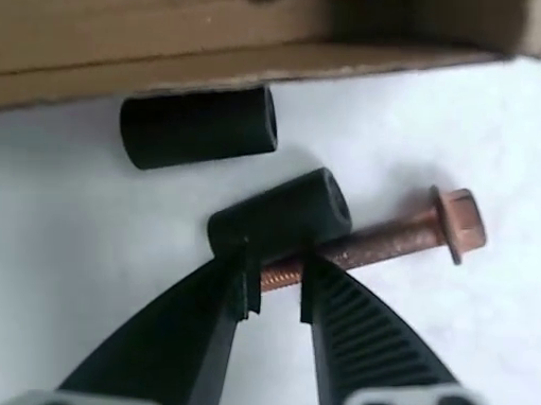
Calculate the distance from the copper bolt @ column 409, row 235 to the black sleeve @ column 284, row 210. Round it.

Roughly 0.03 m

How far off is the spot at column 33, row 185 from whoever took this picture? Round it.

Roughly 0.12 m

How far into the scene is the copper bolt @ column 409, row 235, counting from the camera? Round it.

Roughly 0.11 m

closest to cam between the spot at column 98, row 400 and the black sleeve @ column 284, row 210?

The spot at column 98, row 400

Can you estimate how far the spot at column 296, row 330 is from the spot at column 282, row 189? Round it.

Roughly 0.05 m

